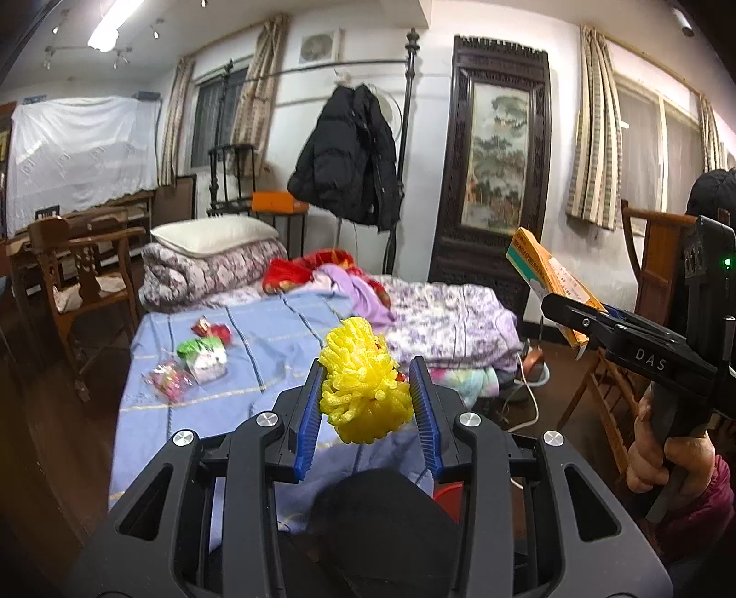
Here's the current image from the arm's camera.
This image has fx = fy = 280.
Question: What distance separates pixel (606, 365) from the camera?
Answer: 72.5 centimetres

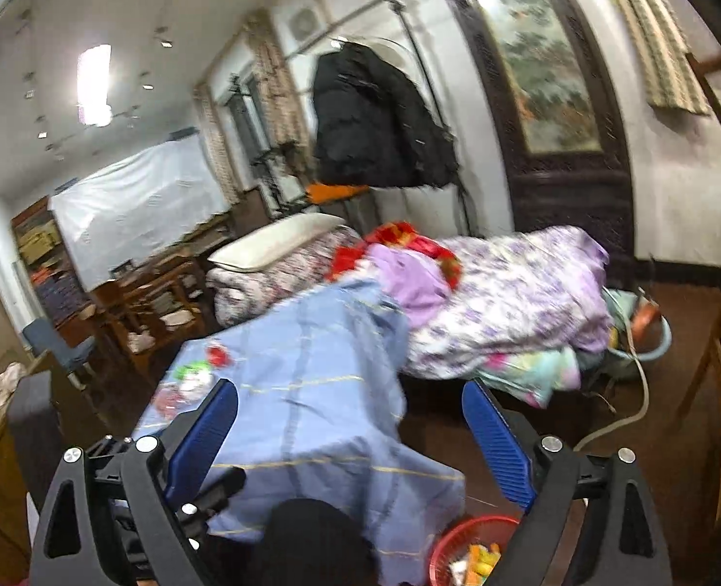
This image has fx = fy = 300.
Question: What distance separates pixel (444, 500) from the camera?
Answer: 43.0 centimetres

